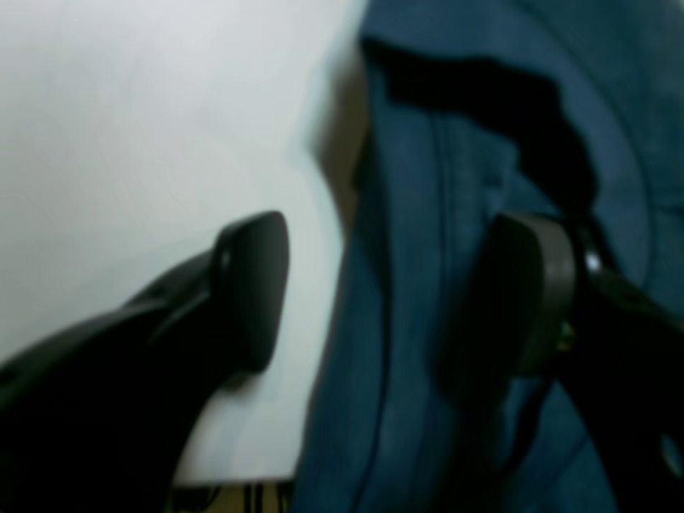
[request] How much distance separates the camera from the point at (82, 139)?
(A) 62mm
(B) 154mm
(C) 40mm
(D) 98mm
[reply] (D)
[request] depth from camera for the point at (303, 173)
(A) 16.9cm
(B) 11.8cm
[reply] (B)
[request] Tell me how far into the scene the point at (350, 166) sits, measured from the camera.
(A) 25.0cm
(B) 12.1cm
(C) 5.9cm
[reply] (B)
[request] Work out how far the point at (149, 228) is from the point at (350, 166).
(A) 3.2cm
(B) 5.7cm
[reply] (B)
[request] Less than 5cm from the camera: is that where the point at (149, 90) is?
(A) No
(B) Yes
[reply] (A)
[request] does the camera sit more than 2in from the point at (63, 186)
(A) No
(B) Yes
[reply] (B)
